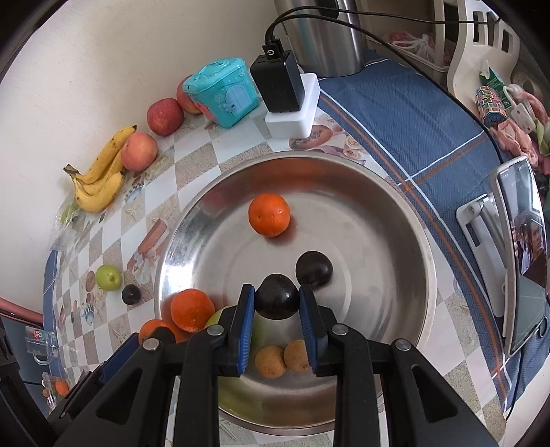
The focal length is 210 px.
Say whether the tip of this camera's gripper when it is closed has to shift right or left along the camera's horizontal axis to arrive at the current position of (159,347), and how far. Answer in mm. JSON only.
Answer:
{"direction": "left", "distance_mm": 45}

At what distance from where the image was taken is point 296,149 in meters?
0.22

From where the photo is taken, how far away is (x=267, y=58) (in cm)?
15.0

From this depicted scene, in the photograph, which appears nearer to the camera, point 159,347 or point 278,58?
point 159,347

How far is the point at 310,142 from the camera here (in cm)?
22.0

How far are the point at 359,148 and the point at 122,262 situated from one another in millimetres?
346

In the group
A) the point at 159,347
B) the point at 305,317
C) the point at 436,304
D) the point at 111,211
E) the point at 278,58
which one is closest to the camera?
the point at 159,347

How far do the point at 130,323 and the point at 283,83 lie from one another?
1.095ft

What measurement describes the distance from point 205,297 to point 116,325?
0.19 m

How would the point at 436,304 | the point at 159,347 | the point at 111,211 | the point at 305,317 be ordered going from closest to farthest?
the point at 159,347 → the point at 305,317 → the point at 436,304 → the point at 111,211

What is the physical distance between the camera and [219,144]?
0.868 feet

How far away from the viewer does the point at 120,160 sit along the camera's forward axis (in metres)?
0.32

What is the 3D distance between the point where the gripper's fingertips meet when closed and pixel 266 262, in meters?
0.06

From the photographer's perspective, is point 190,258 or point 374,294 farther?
point 190,258

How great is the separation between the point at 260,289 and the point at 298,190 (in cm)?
10.9

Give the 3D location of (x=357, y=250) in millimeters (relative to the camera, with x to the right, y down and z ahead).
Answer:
(68, 12, 163)

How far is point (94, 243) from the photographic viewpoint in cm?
30.5

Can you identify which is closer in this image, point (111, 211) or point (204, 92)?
point (204, 92)

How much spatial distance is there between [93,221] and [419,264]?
0.55 metres

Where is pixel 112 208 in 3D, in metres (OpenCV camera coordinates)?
(-0.307, -0.053, 0.312)

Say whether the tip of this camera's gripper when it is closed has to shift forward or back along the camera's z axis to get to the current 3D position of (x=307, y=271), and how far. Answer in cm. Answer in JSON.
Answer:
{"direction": "forward", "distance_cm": 2.0}

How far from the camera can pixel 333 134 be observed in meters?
0.21

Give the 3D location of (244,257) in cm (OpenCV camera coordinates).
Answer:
(-2.8, 1.9, 19.4)

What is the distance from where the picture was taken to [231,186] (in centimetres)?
19.6

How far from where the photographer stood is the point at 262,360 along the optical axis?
136 millimetres

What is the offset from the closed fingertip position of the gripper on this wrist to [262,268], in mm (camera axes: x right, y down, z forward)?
(-12, -8, 56)

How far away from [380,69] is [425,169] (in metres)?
0.23
